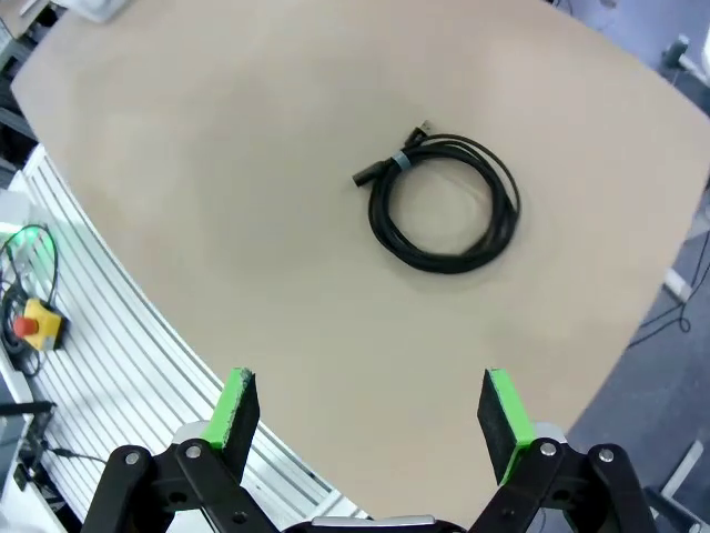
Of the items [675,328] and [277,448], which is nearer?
[277,448]

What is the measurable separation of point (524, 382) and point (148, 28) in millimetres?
732

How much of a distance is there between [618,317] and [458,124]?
9.83 inches

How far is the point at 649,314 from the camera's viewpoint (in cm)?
107.7

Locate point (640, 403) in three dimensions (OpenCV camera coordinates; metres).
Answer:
(0.937, 0.424, 1.044)

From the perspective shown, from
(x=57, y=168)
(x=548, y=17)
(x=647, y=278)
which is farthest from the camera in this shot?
(x=57, y=168)

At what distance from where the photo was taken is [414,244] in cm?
36.8

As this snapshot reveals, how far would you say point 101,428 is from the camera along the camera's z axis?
0.581 m

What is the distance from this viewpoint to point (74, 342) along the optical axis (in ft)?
2.024

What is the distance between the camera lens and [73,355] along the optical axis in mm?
614

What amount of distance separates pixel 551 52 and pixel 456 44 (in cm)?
11.4

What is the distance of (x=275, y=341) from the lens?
0.385 m

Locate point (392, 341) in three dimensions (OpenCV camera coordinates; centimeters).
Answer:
(3.2, 6.1, 36.5)

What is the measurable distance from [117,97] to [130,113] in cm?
6.0

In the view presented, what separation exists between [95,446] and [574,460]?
0.773 metres

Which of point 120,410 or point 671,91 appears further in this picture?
point 120,410

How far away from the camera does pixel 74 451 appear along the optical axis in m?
0.589

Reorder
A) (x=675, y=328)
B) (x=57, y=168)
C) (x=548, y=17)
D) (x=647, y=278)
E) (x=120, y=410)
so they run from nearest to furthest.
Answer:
(x=647, y=278), (x=548, y=17), (x=57, y=168), (x=120, y=410), (x=675, y=328)

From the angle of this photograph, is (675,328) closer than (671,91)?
No

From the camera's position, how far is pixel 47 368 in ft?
2.055

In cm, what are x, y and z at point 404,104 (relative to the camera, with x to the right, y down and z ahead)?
(5.0, -18.1, 39.9)

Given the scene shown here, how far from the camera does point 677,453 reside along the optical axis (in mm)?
980

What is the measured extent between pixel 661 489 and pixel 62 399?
5.834 ft
